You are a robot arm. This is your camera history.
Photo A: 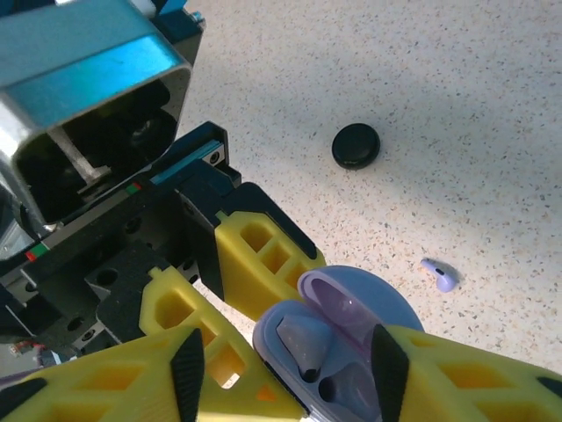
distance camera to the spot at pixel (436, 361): 6.8 cm.
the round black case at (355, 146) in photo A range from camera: 34.2 cm.
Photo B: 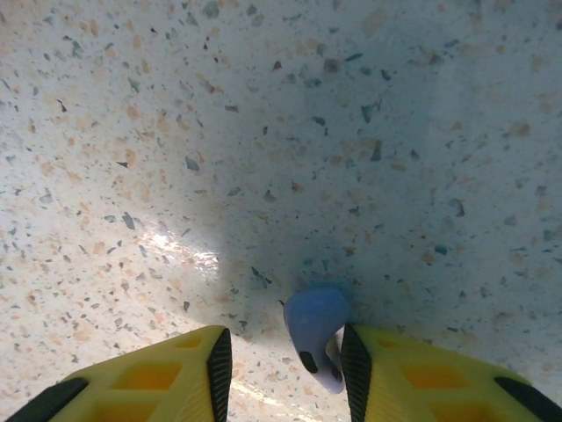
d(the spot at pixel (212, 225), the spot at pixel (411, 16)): 6.5 cm.
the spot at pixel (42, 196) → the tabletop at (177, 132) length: 5.0 cm.
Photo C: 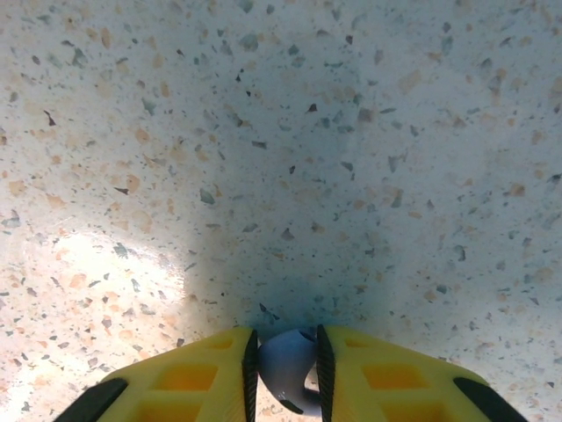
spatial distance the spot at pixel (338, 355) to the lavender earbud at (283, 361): 2.1 cm.
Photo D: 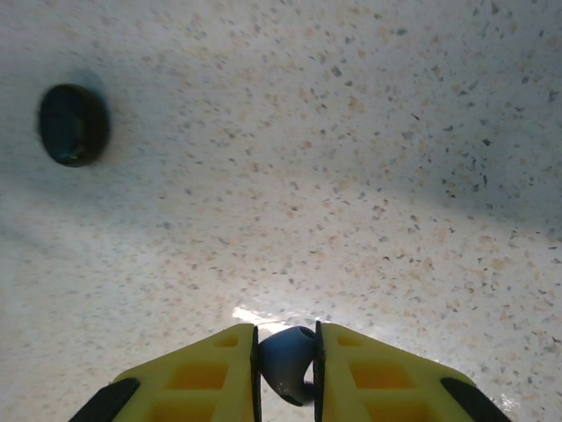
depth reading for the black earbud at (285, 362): 8.3 cm.
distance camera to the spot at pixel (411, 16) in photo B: 6.7 cm.
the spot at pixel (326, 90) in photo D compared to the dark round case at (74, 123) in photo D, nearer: The spot at pixel (326, 90) in photo D.
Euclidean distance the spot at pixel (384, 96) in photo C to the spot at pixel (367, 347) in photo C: 5.5 cm.
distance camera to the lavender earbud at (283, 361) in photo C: 8.7 cm.
